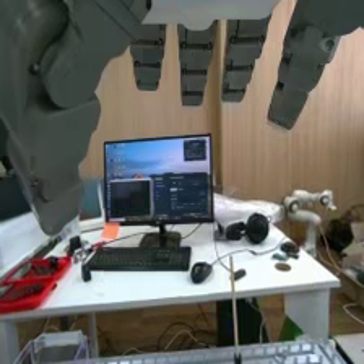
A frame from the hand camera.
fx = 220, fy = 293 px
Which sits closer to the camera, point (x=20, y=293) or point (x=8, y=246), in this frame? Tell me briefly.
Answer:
That's point (x=20, y=293).
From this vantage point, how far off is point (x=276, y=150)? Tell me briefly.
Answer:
The camera is 8.4 ft from point (x=276, y=150).
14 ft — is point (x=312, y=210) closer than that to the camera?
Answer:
Yep
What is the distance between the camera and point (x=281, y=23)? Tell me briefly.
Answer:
Approximately 8.0 ft.
